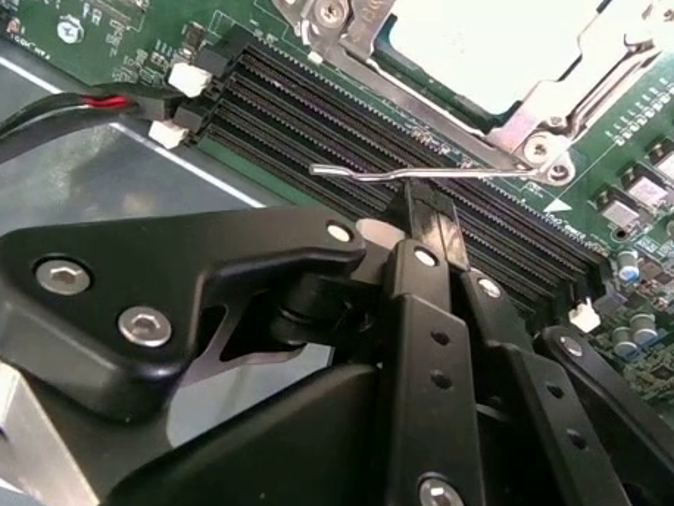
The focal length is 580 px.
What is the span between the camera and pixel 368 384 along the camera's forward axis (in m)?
0.086

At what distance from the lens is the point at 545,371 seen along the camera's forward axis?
9.6cm

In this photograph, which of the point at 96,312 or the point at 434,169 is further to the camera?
the point at 434,169

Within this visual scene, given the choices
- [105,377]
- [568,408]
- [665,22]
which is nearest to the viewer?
[105,377]

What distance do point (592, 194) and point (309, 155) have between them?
0.089 metres

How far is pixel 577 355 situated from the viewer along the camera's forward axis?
0.114 metres

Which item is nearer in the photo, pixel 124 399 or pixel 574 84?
pixel 124 399

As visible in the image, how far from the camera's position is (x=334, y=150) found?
18.3cm

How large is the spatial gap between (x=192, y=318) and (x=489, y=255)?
140 millimetres

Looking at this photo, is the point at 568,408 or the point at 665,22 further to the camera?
the point at 665,22

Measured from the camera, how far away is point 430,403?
7.8 centimetres

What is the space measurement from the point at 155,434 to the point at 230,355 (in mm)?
33

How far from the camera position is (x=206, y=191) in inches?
7.53

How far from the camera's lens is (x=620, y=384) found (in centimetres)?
11.0

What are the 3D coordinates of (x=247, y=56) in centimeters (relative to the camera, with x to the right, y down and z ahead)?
(-2.5, -5.6, 16.6)

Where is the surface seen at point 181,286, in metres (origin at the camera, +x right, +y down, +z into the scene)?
(-0.022, 0.005, 0.083)

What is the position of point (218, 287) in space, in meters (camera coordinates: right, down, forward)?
(-0.018, 0.005, 0.091)

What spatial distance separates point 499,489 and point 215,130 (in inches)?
5.56

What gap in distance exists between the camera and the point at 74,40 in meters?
0.179

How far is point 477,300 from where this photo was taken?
11.9 cm

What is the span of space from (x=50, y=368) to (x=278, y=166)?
0.420 feet

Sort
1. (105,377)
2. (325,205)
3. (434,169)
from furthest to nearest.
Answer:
(325,205), (434,169), (105,377)
